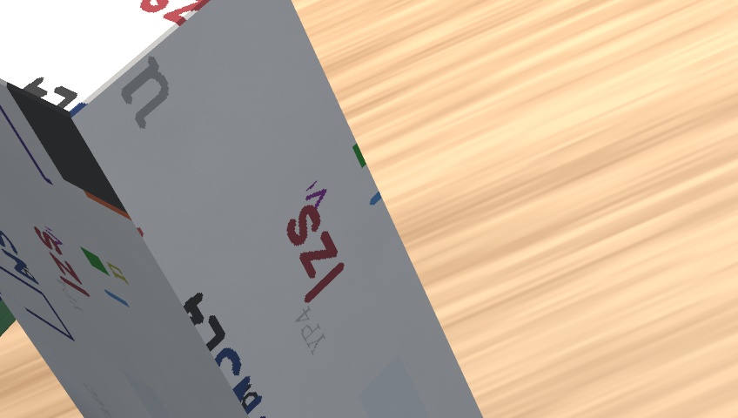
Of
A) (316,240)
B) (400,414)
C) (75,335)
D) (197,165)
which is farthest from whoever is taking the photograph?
(75,335)

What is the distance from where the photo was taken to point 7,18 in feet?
1.316

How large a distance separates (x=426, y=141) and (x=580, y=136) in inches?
2.41

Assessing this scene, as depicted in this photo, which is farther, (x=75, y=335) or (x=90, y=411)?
(x=90, y=411)

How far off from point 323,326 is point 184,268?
0.051 metres

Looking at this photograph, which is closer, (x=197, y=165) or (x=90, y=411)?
(x=197, y=165)

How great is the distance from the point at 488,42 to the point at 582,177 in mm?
97

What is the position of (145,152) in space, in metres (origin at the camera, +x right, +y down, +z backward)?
(-0.049, -0.012, -0.378)

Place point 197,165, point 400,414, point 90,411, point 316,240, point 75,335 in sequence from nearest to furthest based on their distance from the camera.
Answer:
point 197,165 < point 316,240 < point 400,414 < point 75,335 < point 90,411

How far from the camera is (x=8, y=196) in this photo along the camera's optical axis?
44.7 centimetres

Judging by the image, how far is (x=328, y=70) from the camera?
698 millimetres

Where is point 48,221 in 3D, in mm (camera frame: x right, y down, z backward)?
(-81, 3, -435)

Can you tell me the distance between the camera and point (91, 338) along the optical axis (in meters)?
0.489

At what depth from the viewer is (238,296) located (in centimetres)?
41.0

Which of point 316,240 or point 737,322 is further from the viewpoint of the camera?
point 737,322

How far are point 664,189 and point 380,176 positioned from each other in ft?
0.365

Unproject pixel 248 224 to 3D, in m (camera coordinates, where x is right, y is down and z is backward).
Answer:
(-0.028, 0.004, -0.405)

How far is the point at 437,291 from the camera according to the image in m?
0.583

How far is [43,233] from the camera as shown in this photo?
447mm

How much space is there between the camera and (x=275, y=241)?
1.355 ft

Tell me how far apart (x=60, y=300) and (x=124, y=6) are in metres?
0.126

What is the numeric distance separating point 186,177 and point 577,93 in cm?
27.4

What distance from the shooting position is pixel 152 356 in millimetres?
453
